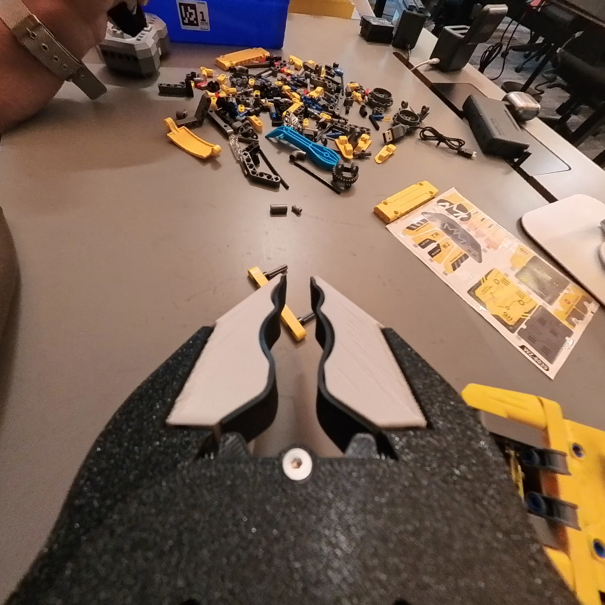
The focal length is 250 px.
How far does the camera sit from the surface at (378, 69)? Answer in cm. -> 45 centimeters
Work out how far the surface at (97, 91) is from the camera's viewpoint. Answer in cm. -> 28 centimeters
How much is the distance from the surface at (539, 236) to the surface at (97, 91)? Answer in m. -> 0.52 meters
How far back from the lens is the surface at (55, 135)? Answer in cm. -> 25 centimeters
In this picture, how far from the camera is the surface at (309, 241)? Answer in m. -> 0.24 meters
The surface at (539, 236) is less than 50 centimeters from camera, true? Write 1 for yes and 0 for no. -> 1
